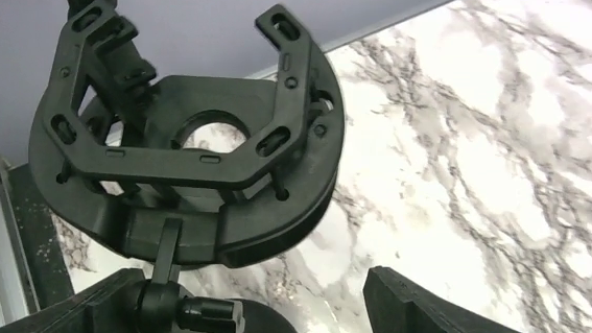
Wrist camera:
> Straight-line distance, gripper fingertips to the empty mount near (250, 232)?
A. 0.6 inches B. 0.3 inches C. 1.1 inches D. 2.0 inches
C
